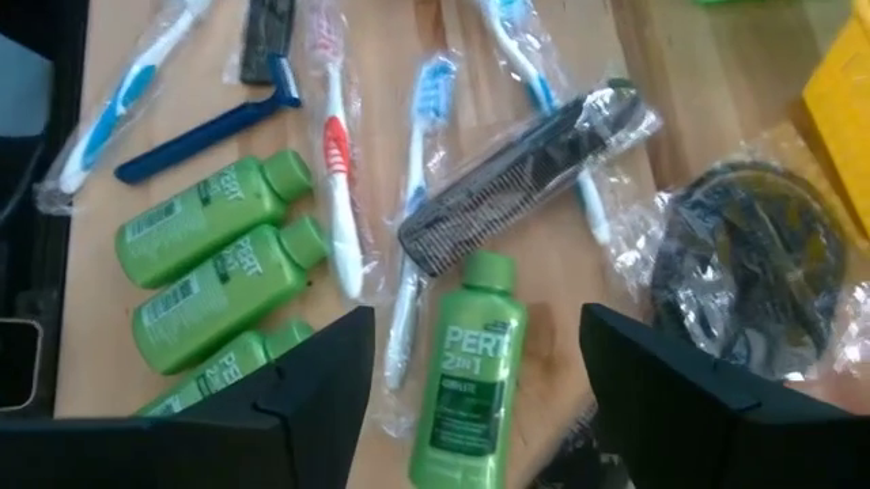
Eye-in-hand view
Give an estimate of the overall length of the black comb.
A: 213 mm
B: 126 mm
B

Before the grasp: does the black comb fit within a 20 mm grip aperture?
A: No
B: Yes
A

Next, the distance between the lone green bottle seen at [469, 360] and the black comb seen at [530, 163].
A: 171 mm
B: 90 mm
B

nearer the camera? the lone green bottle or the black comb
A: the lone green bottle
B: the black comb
A

